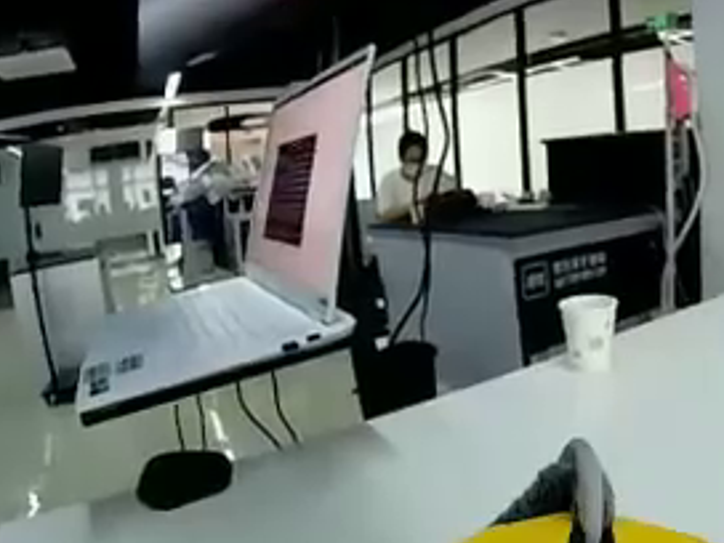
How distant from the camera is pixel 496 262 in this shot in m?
2.181

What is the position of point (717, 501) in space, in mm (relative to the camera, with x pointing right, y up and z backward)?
(247, -177, -329)

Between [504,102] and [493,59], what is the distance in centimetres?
41.4

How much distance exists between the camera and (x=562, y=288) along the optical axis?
2.216 meters

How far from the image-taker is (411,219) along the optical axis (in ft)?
10.027

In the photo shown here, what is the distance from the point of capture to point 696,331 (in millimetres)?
708

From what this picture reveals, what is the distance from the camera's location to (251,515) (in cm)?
44.5

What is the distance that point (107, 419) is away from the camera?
1.369 feet

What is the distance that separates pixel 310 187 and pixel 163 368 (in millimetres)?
235

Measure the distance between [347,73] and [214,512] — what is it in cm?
41.3

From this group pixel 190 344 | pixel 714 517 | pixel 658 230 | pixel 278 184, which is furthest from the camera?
pixel 658 230

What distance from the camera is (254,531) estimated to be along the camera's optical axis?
16.55 inches

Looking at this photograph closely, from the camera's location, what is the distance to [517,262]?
2124mm

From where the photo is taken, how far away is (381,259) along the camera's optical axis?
3.044 m

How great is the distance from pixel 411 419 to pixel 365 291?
0.155 metres

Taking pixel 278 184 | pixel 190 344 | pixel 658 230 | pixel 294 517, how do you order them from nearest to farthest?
pixel 294 517 < pixel 190 344 < pixel 278 184 < pixel 658 230

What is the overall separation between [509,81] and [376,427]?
4.276 m

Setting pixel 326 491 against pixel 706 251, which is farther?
pixel 706 251

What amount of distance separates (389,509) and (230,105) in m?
5.996

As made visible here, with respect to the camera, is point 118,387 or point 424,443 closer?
point 118,387

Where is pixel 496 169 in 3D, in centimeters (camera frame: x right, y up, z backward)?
(111.9, 87.0, -461.6)

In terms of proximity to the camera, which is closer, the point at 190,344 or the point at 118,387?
the point at 118,387

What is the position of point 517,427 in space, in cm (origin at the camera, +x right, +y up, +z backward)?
(14.9, -15.7, -53.1)
